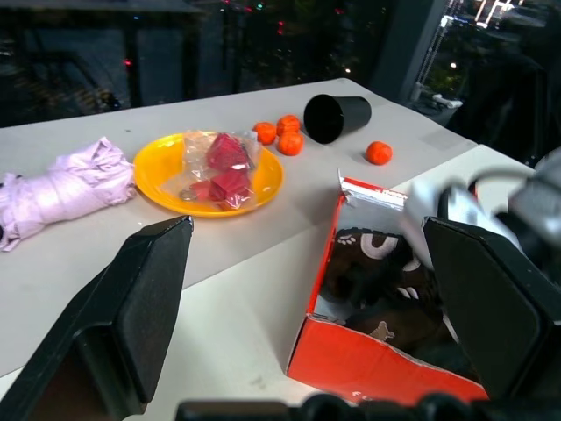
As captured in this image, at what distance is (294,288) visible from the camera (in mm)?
341

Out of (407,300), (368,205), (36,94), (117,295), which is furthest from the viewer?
(36,94)

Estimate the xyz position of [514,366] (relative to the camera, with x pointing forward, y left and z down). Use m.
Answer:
(0.064, -0.044, 0.029)

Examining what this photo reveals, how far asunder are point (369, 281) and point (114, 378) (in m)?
0.268

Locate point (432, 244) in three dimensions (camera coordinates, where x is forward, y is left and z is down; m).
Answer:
(0.099, -0.044, 0.010)

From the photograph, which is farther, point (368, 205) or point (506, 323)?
point (368, 205)

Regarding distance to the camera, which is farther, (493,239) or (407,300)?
(407,300)

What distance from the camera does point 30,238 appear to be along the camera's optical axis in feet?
1.123

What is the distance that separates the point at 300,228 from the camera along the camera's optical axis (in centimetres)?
41.6

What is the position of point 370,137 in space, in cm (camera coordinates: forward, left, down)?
(65.6, -17.0, -14.1)

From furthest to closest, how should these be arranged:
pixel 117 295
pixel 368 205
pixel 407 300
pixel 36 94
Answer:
pixel 36 94, pixel 368 205, pixel 407 300, pixel 117 295

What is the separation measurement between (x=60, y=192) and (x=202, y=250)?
15.2 centimetres

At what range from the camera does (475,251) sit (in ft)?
0.254

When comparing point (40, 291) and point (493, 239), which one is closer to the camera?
point (493, 239)

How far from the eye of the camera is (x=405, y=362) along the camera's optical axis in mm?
218

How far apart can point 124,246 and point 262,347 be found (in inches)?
9.31

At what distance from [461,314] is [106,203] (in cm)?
38.0

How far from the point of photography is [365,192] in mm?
368

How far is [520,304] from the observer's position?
2.49 inches

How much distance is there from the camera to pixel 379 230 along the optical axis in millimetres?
368

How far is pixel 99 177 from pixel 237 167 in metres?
0.155

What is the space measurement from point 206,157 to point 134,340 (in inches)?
16.06

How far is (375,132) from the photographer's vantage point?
67.9cm
